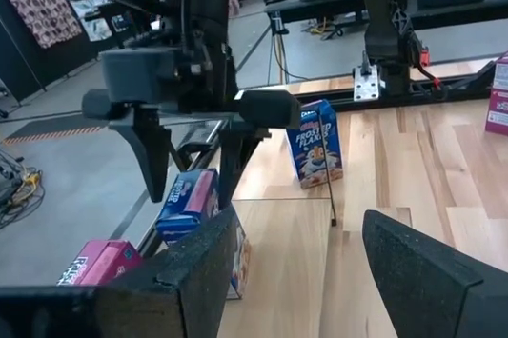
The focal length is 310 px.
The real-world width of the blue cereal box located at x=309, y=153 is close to 72mm.
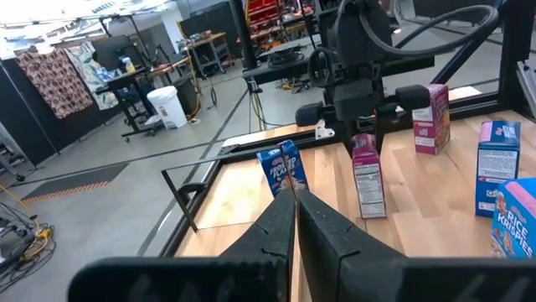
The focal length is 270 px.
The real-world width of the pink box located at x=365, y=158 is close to 40mm.
